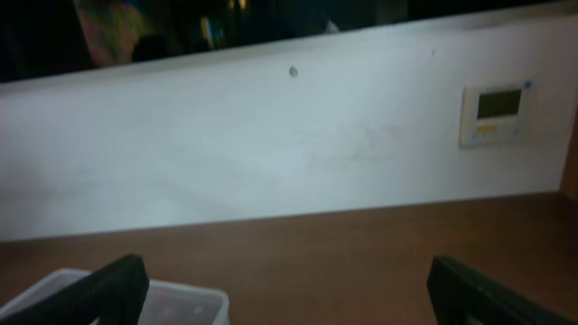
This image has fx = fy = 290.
Whether the container @ (179, 303) is to the gripper's right. Answer: no
Along the direction of approach, how far does the container @ (179, 303) lie ahead of the tips? Measure in metres. Answer: 0.205 m
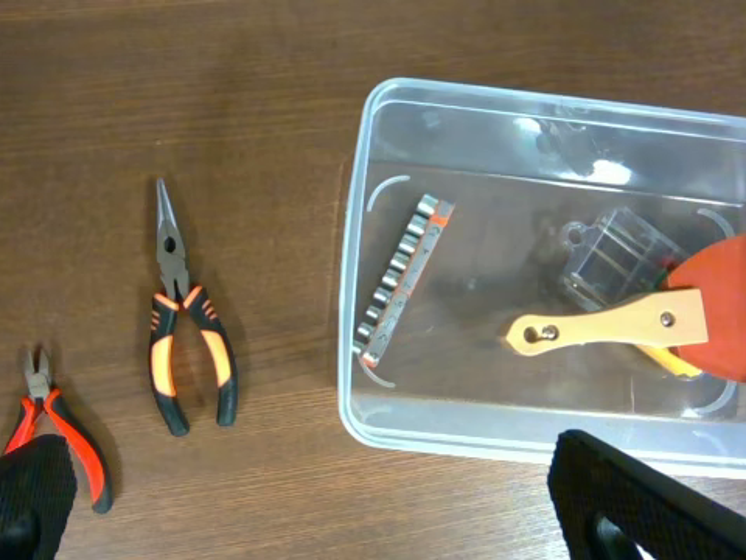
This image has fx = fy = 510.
Whether the orange-and-black-handled pliers @ (184, 294) is to the gripper's right. Answer: no
Along the direction of approach, how far does the wooden handle @ (658, 321) lie ahead of the tips? Measure in metres. Answer: 0.199 m
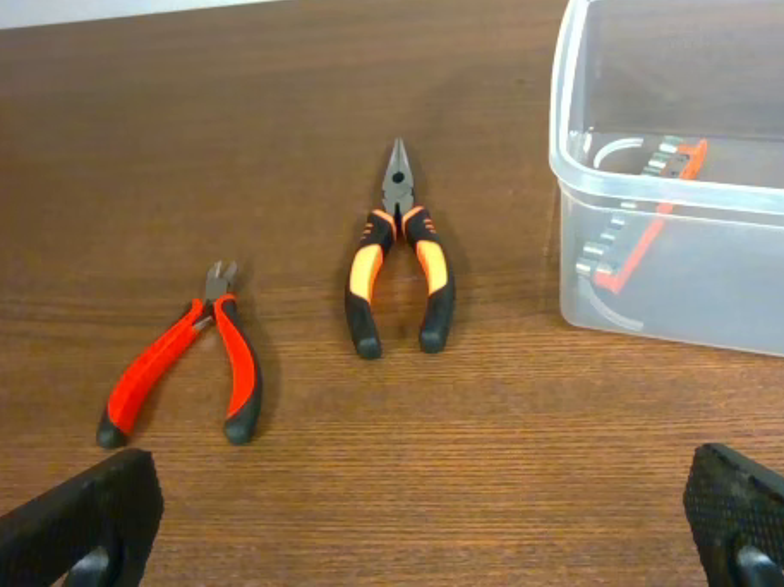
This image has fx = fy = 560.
Whether the orange-and-black-handled pliers @ (217, 306) is to the gripper's right. Answer: no
Along the direction of approach, how far does the container @ (747, 81) lie ahead of the tips? Measure in metres. Answer: 0.264 m
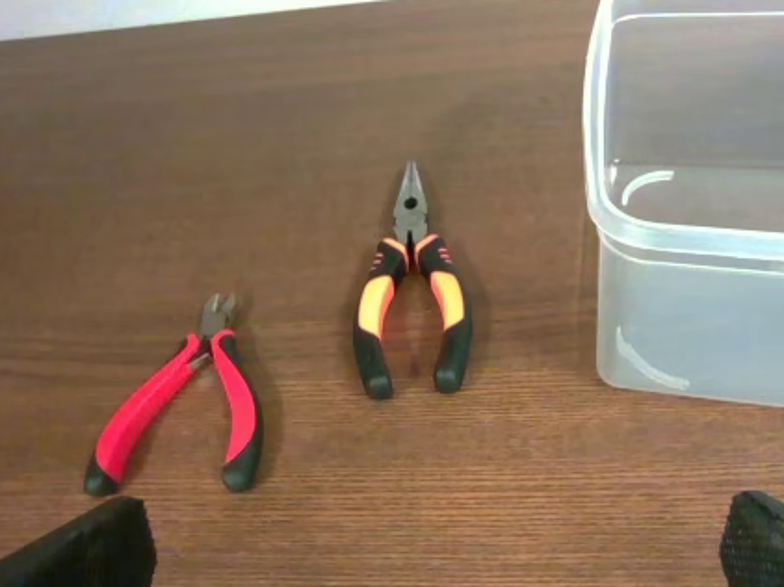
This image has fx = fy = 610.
Whether the orange-and-black-handled pliers @ (413, 253) is to the gripper's right. Answer: no
Along the direction of approach, how far does the orange-and-black-handled pliers @ (413, 253) lie ahead of the tips? Measure in metres. Answer: 0.223 m
